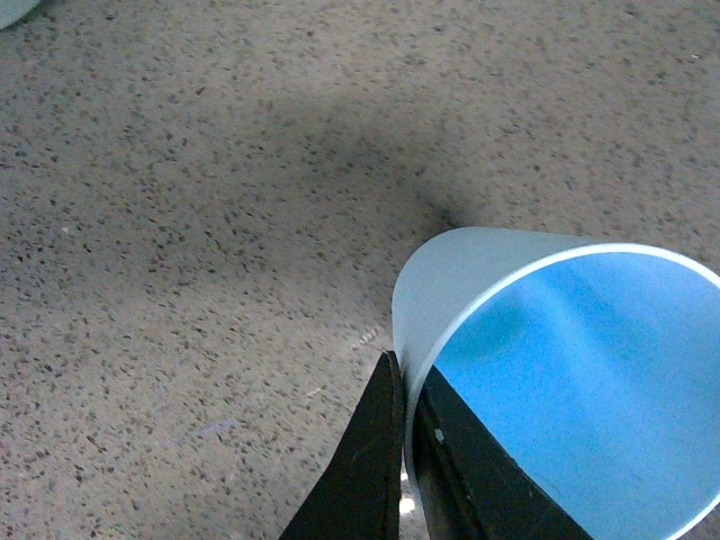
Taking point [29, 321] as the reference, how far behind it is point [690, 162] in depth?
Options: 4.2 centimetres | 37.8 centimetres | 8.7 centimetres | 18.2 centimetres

4.2 centimetres

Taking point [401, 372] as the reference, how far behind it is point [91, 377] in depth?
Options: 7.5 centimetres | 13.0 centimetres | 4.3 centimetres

7.5 centimetres

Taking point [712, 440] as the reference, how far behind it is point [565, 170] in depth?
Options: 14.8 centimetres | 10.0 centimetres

10.0 centimetres

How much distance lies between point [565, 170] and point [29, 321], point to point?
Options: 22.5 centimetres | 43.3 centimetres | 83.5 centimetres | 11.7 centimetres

22.5 centimetres

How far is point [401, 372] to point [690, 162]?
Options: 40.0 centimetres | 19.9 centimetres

19.9 centimetres

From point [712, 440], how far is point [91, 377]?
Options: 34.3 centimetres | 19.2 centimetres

19.2 centimetres

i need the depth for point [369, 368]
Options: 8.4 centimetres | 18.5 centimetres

18.5 centimetres

